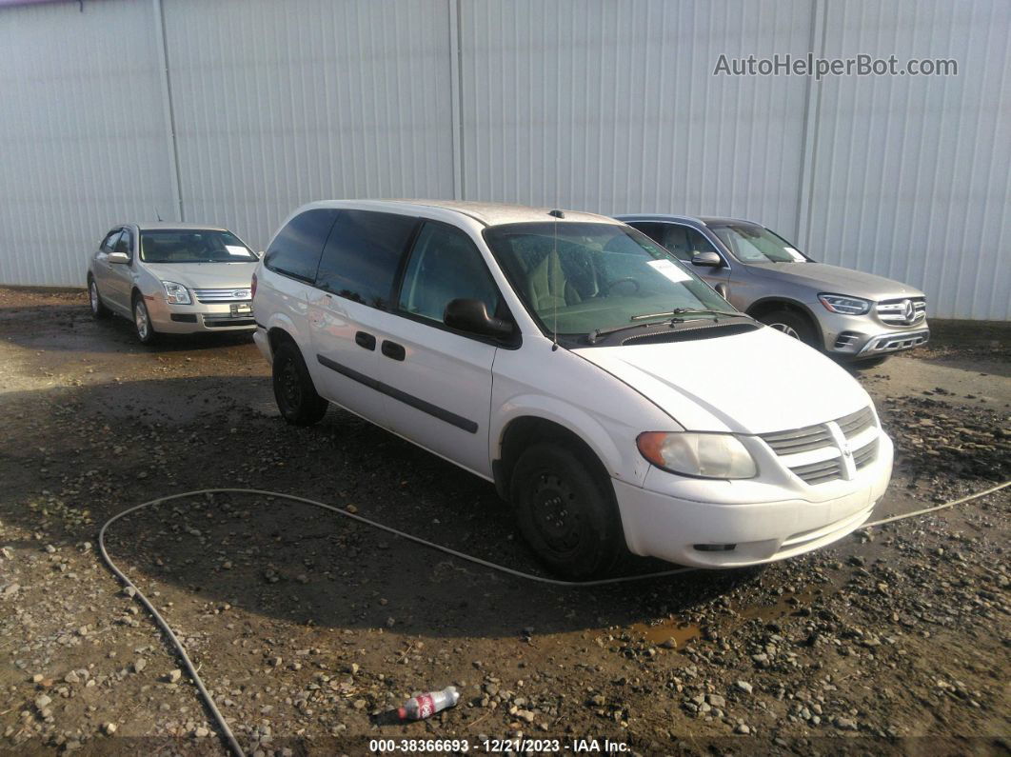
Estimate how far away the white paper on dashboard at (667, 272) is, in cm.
454.7
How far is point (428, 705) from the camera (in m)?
2.77
